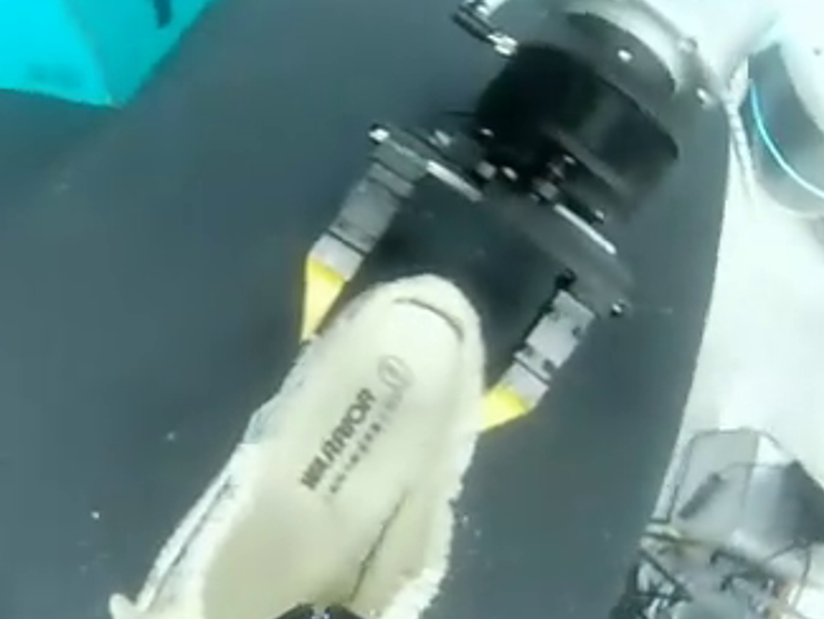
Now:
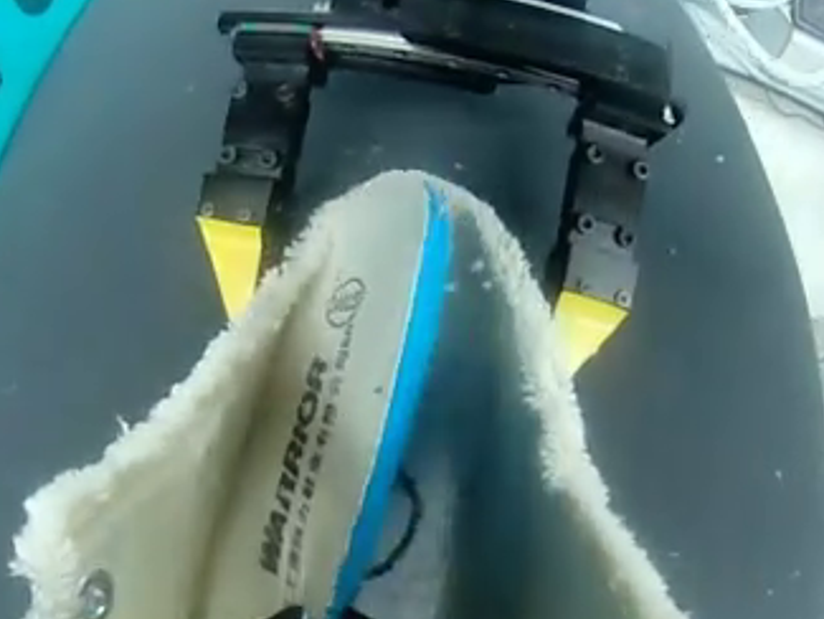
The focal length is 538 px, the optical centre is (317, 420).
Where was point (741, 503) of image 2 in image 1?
[563, 552]
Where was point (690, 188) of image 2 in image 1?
[637, 337]
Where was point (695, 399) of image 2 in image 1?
[561, 475]
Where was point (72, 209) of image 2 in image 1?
[198, 163]
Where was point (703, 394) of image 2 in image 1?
[568, 475]
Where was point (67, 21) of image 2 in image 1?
out of view
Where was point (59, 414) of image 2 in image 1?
[149, 321]
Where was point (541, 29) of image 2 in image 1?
[565, 235]
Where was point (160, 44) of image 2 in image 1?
[309, 40]
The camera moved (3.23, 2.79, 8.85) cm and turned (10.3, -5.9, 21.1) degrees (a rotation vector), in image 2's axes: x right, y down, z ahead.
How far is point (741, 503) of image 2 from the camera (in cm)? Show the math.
In image 1: (563, 552)
Lens distortion: too large to triangulate
Depth by eye: about 14.2 cm
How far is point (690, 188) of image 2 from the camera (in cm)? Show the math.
In image 1: (637, 337)
Lens distortion: too large to triangulate
Depth by eye: about 17.0 cm
